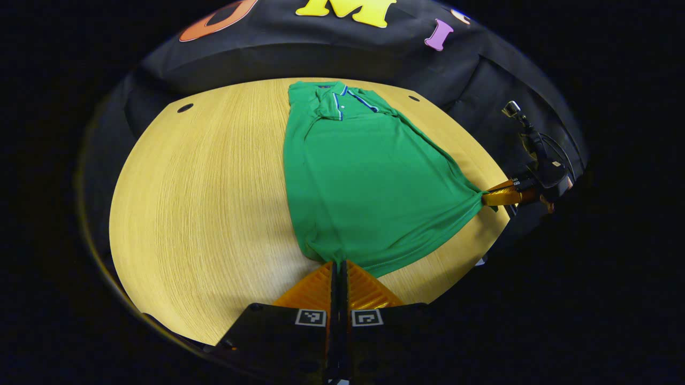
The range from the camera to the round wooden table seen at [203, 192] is 178mm.
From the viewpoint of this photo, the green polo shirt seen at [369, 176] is 239mm away.
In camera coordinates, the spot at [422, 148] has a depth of 310mm.
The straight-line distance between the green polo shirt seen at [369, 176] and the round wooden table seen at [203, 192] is 238mm.
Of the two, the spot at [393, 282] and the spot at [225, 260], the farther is the spot at [393, 282].
